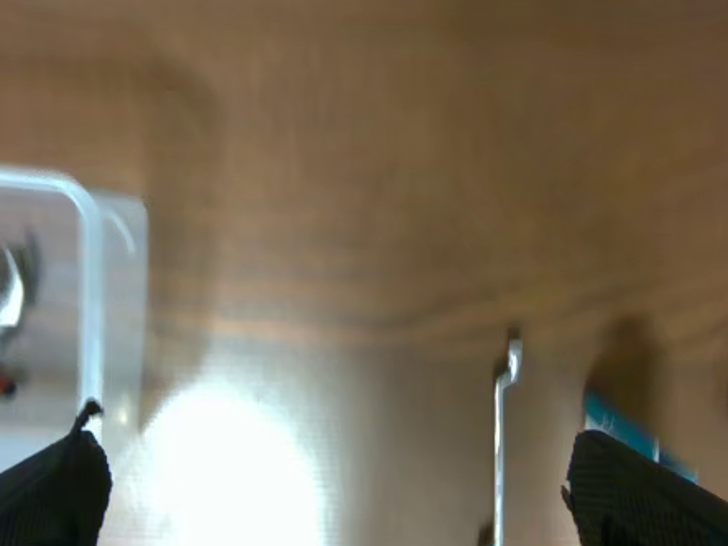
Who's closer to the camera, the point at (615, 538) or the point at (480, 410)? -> The point at (615, 538).
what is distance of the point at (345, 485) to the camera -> 0.35 meters.
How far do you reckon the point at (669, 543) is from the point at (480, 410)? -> 0.28 meters.
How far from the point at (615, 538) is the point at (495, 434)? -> 0.28 meters.
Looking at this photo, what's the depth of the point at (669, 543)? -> 0.07 meters.
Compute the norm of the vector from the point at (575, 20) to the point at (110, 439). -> 0.39 meters.
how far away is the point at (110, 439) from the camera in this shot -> 0.35 meters.
